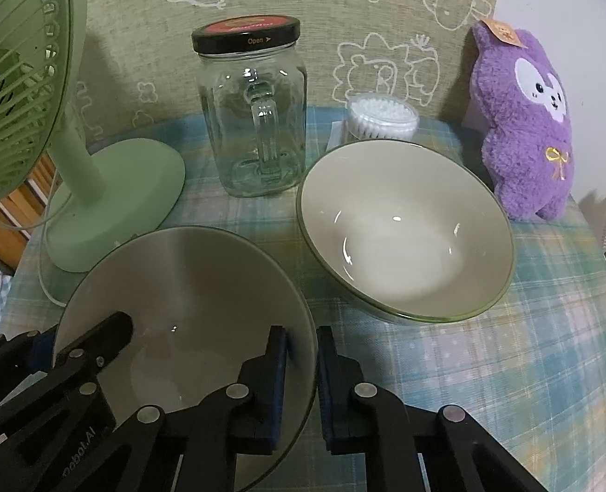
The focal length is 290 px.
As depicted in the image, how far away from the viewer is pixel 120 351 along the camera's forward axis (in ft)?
0.391

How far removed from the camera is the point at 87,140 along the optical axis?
11.69 inches

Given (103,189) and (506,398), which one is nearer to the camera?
(506,398)

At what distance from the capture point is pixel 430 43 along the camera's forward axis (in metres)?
0.231

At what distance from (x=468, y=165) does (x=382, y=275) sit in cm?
20.1

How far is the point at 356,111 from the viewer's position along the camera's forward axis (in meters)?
0.194

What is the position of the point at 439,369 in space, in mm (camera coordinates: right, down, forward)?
(89, 78, 156)

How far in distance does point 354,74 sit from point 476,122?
0.572 ft

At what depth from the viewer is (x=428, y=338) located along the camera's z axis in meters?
0.169

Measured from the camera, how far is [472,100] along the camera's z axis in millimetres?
230

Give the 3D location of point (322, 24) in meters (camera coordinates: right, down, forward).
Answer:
(0.020, -0.223, 0.223)

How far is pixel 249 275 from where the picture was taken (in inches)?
5.14

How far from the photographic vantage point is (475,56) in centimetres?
23.3

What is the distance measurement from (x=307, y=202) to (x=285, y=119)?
0.068m

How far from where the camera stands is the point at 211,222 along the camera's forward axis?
22.3 centimetres

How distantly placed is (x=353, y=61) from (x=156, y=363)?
32.3 cm

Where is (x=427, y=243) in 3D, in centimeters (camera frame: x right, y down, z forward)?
(8.7, -0.3, 18.7)

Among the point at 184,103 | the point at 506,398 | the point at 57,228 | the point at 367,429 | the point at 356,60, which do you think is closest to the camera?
the point at 367,429

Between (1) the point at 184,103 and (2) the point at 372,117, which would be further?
(1) the point at 184,103

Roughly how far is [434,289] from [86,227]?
278 millimetres

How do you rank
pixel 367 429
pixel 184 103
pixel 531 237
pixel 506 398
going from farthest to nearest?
1. pixel 184 103
2. pixel 531 237
3. pixel 506 398
4. pixel 367 429

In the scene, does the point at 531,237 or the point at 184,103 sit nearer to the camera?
the point at 531,237

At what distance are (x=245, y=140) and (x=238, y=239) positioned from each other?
0.288 ft
